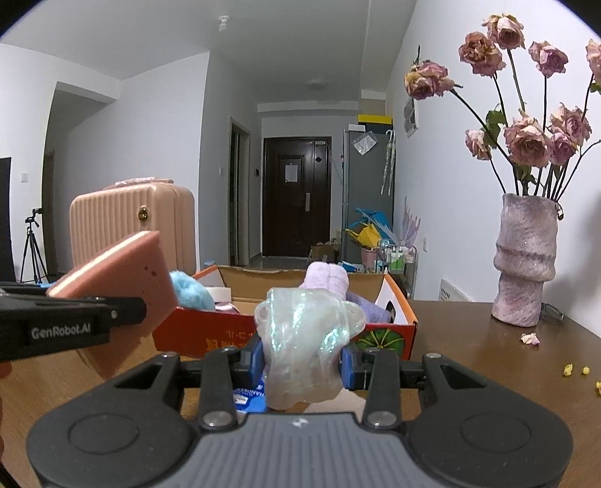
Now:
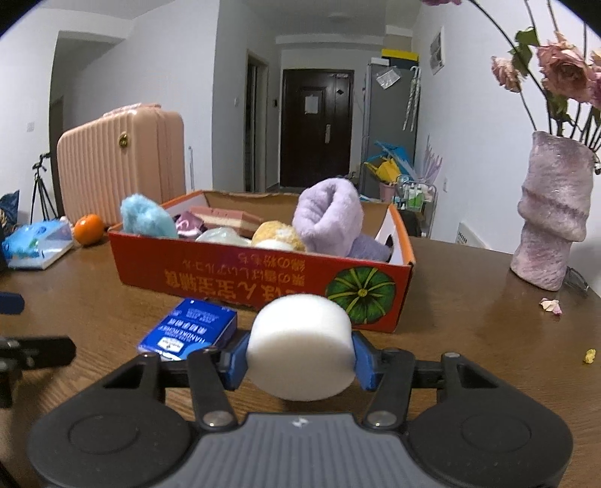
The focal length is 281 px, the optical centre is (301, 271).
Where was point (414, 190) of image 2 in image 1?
[396, 253]
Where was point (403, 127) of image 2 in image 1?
[381, 191]
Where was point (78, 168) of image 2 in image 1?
[92, 234]
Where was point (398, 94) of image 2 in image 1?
[374, 158]
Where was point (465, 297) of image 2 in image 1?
[455, 344]
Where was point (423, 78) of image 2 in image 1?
[398, 141]
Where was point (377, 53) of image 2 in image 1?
[353, 118]
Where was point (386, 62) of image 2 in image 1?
[362, 128]
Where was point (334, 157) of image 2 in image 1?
[314, 225]
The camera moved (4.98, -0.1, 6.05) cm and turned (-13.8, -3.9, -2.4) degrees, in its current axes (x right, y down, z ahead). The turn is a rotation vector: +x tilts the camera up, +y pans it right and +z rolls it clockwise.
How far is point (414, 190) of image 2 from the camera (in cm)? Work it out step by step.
In image 1: (396, 253)
Lens distortion: too large to triangulate
Depth ≈ 164.2 cm
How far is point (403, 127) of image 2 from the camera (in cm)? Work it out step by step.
In image 1: (381, 191)
Lens distortion: too large to triangulate
Depth ≈ 242.0 cm
